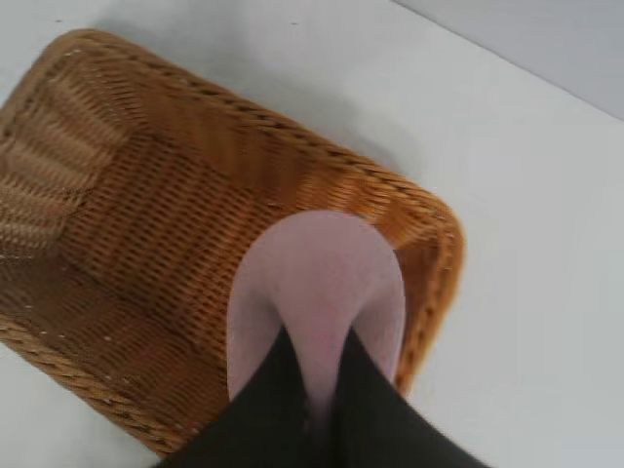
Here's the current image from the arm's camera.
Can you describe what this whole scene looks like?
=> A brown woven basket sits at an angle on a plain white surface, seen from above. A rounded pinkish shape and blurry dark parts at the bottom edge block some of the view. The part of the basket's inside that can be seen looks empty.
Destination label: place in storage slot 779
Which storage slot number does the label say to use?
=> Slot 779
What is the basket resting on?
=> A plain white surface
Estimate the camera's range to the basket near <128, 224>. I need it in cm.
=> 35.3
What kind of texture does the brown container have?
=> It has a woven wicker texture made of interlaced strands.
Work out how far point <125, 19> is from the camera's viewpoint. I need it in cm.
=> 39.2
